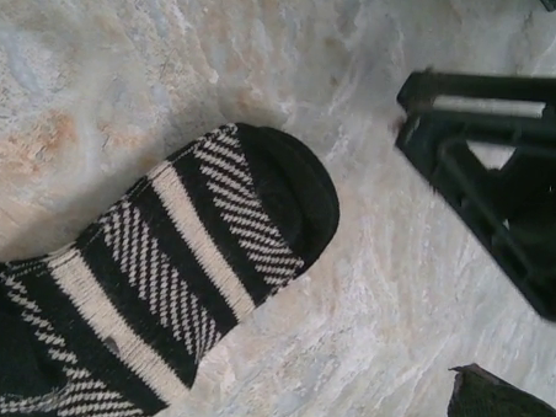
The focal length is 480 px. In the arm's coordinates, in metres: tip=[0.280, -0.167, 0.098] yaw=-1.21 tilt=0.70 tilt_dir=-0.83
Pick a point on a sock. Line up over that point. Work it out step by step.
Sock: at (135, 294)
Spot straight below the gripper: (67, 284)
Offset right in the picture ≈ 0.023 m
Offset up in the picture ≈ -0.009 m
Picture right, in the arm's axes = (cos(yaw), sin(yaw)) = (cos(-1.21), sin(-1.21)) = (0.353, -0.936)
Picture up, in the arm's axes = (-sin(yaw), cos(yaw)) = (0.936, 0.353)
Move = offset right * picture right + offset up * picture up = 0.023 * (0.353, -0.936) + (-0.009) * (0.936, 0.353) = (0.000, -0.025) m
New position = tip + move = (0.280, -0.167) + (0.000, -0.025) = (0.280, -0.192) m
Distance to move = sqrt(0.000^2 + (-0.025)^2) = 0.025 m
Lined up to begin with (within 0.02 m)? 0.025 >= 0.02, so no
